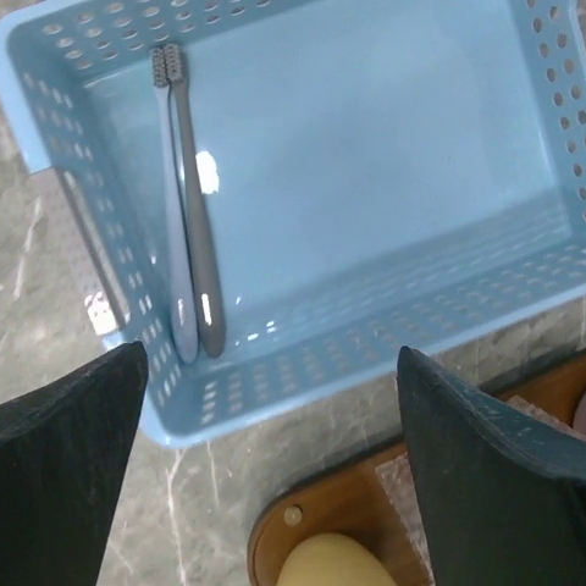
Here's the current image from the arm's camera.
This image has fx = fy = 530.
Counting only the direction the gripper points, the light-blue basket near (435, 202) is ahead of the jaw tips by 0.178 m.
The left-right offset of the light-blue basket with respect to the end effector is 0.096 m to the right.
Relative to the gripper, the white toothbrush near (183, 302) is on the left.
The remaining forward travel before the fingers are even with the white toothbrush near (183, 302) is 0.119 m.
